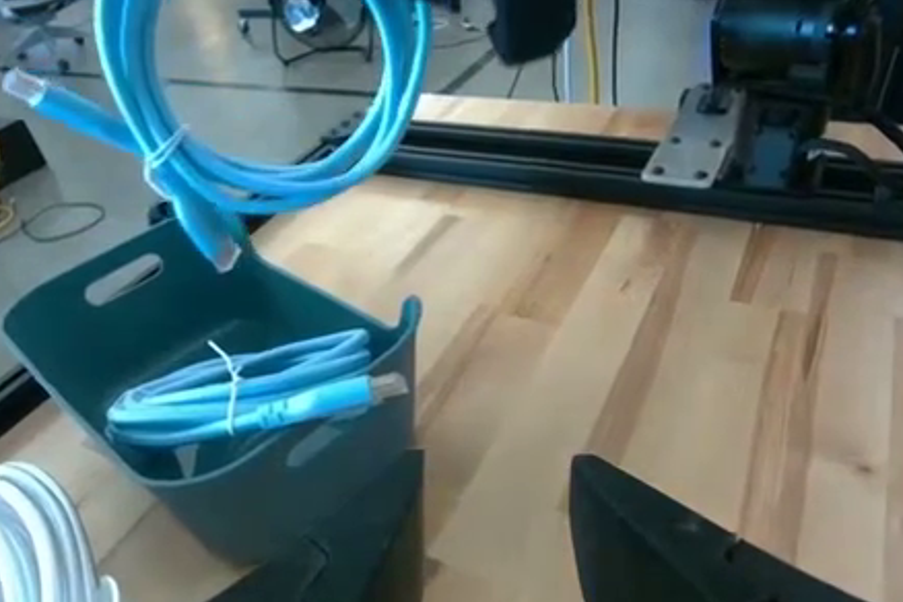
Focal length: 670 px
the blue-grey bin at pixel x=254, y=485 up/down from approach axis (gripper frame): 3.0 inches down.
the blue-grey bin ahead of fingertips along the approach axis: 5.1 inches.
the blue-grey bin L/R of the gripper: Left.
